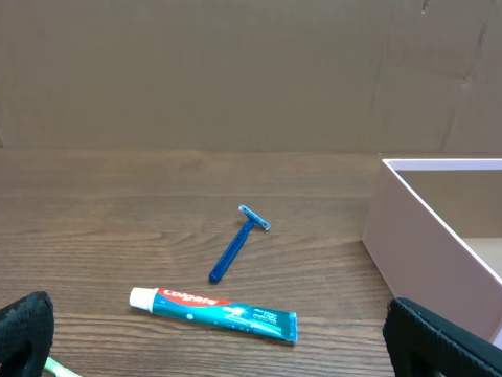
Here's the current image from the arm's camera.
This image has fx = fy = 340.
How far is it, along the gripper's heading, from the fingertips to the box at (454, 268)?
The box at (454, 268) is 4 inches ahead.
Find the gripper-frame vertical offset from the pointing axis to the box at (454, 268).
Shift 3 inches down.
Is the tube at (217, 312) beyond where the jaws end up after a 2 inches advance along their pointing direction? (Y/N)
Y
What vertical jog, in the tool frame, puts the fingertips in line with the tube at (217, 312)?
You'd move 6 inches down.
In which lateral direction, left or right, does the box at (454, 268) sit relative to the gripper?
Right, judging by the image.
